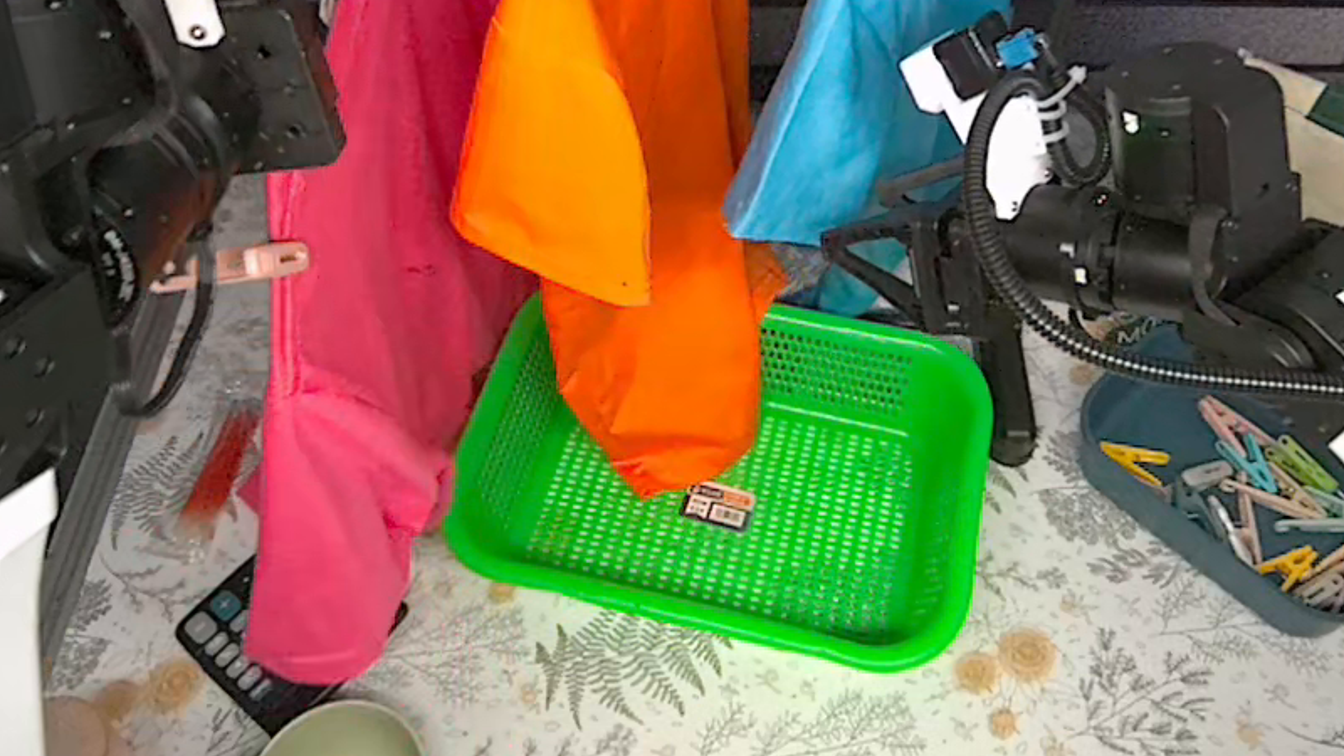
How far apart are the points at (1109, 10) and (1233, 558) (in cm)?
54.6
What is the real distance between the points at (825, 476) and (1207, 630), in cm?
30.2
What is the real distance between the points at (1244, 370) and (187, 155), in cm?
40.5
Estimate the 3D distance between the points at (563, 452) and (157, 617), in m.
0.32
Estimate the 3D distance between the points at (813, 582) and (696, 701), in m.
0.12
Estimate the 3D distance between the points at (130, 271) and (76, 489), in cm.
79.0
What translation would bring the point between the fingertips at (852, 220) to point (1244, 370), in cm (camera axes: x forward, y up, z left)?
-17.5, -6.1, -14.3
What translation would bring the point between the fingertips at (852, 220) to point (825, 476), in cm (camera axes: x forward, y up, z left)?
30.1, -20.3, -0.6
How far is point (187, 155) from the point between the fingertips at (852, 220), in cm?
36.5
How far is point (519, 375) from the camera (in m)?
0.94
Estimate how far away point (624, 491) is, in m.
0.97
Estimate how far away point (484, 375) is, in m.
0.93
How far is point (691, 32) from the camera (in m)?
0.82
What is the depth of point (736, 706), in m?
0.86
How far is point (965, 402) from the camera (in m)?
0.92
